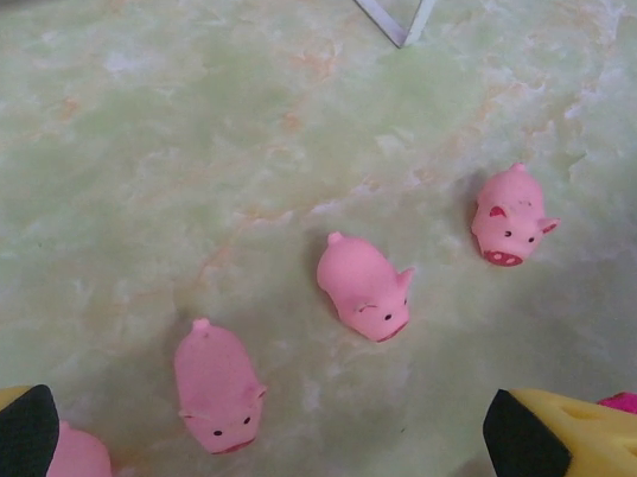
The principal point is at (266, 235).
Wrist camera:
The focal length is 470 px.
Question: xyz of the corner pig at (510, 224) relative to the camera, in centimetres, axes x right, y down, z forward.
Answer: (11.3, -0.5, 21.4)

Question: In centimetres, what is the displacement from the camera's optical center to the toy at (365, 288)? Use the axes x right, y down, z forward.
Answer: (4.1, 2.2, 19.3)

